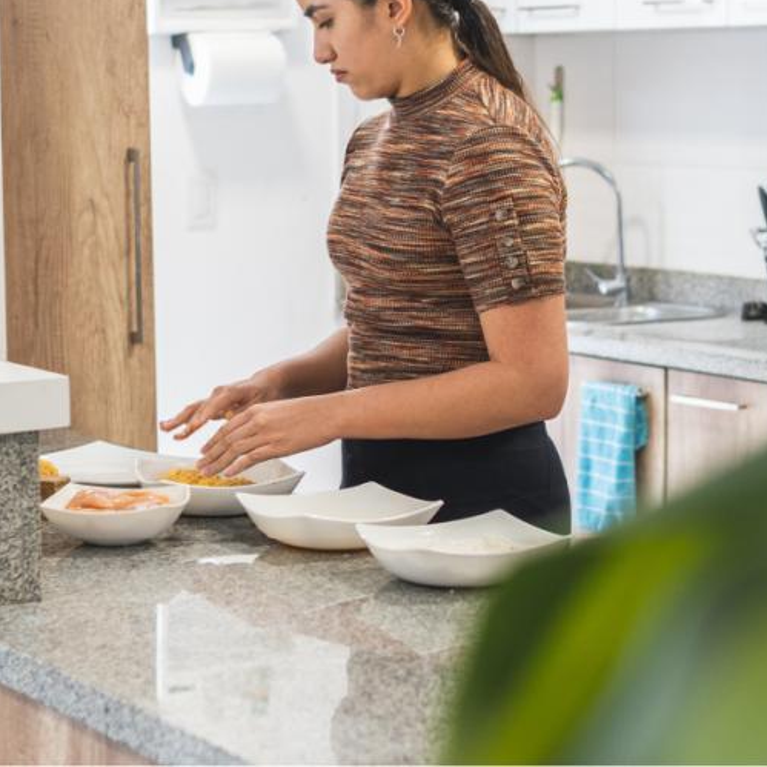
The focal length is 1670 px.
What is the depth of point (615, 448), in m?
3.691
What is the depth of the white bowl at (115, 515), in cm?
180.6
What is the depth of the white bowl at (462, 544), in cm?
164.1
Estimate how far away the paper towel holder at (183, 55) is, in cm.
430.5
